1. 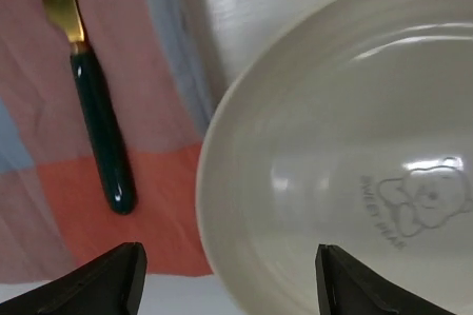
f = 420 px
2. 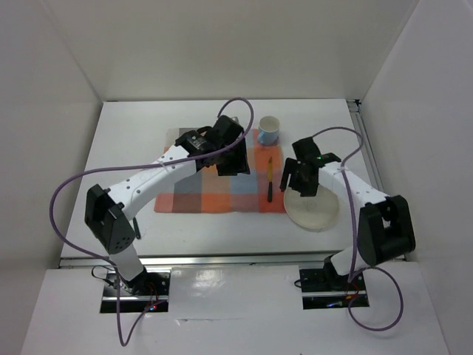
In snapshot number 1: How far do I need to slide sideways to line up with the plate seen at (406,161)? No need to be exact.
right: 3 in

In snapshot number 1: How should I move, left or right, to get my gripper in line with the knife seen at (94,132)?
left

